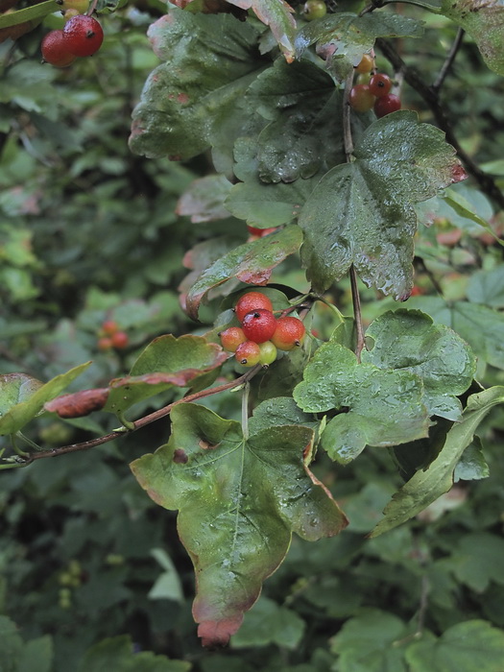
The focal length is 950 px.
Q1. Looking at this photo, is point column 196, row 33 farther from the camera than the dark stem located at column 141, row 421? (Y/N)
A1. Y

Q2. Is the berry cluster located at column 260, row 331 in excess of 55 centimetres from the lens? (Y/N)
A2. N

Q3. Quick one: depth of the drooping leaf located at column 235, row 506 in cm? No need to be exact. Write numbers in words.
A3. twenty-two centimetres

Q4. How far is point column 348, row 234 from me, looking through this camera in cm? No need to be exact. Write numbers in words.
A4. twenty-four centimetres

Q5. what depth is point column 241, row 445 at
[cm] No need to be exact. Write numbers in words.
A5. twenty-three centimetres

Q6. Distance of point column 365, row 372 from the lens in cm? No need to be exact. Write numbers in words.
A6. twenty-two centimetres

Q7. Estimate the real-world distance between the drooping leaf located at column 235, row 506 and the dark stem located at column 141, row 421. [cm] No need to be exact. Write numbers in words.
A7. three centimetres

